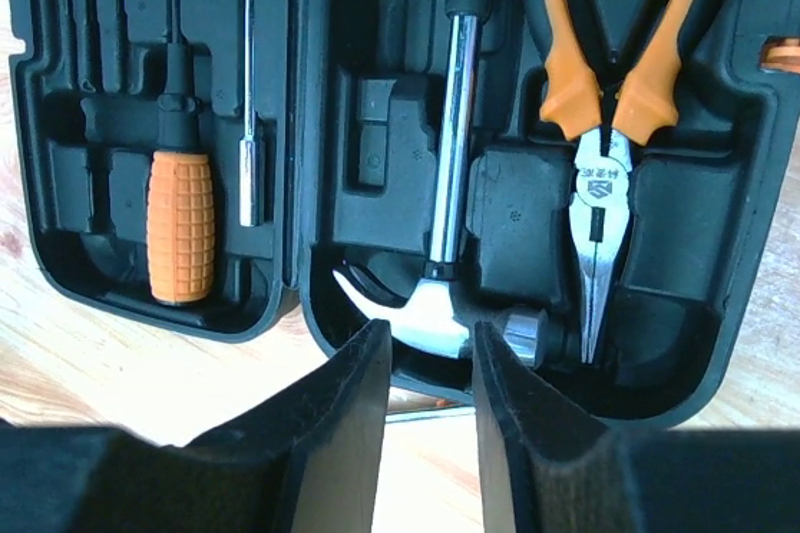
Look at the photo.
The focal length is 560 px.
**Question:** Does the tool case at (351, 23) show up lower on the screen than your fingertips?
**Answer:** No.

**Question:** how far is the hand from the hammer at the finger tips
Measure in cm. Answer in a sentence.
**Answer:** The gap between the jaw tips and the hammer is about 3.2 cm.

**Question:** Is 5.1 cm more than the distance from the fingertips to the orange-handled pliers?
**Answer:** no

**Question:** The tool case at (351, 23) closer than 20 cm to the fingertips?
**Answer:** yes

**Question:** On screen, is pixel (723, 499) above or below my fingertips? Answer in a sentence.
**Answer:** In the 2D image, pixel (723, 499) is below the fingertips.

